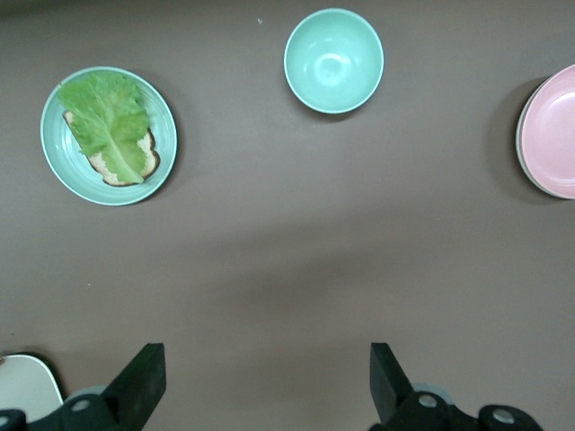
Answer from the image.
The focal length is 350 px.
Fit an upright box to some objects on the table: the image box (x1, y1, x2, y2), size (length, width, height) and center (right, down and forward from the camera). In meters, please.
- mint green bowl: [284, 8, 384, 114], [0.134, 0.132, 0.046], [0.064, -0.216, 0.499] m
- mint green plate: [40, 66, 177, 206], [0.203, 0.196, 0.021], [-0.266, -0.118, 0.526] m

